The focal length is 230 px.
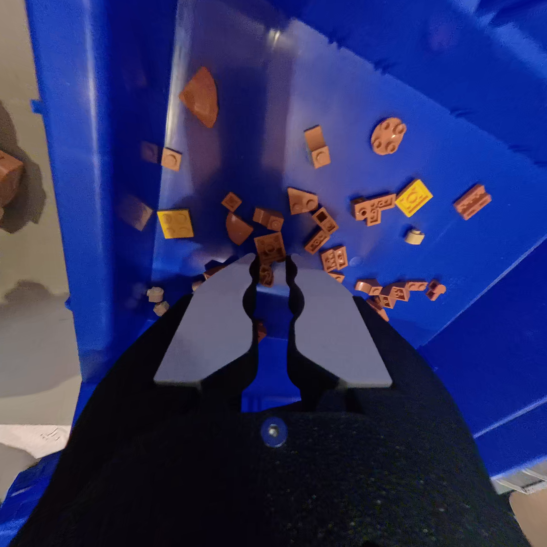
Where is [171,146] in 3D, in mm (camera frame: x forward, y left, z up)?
(110, 49, 60)

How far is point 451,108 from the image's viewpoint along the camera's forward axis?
0.111 m

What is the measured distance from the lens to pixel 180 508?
40 mm

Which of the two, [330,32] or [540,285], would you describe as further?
[540,285]

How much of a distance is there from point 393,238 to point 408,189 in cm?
3.5

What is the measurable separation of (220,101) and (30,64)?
0.240ft

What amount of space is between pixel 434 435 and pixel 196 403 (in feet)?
0.194

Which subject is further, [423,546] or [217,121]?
[217,121]

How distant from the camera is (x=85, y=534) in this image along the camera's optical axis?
3.7cm

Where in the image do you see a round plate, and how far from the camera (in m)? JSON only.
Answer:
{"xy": [387, 136], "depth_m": 0.115}

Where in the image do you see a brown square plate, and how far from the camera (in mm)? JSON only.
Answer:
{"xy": [270, 247], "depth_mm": 138}

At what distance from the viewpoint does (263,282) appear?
0.150 metres

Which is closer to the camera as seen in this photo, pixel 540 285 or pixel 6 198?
pixel 6 198

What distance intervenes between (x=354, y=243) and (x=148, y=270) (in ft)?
0.438

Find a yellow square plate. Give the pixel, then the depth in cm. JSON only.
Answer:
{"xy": [175, 219], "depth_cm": 12.7}

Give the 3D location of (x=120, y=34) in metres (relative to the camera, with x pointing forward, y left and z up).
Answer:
(0.060, 0.040, 0.063)

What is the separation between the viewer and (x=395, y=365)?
0.068 metres

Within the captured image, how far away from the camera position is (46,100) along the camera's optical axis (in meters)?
0.060

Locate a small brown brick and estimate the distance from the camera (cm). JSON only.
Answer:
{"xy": [266, 273], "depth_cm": 14.7}

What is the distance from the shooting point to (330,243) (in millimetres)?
151

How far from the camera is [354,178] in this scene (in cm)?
12.8
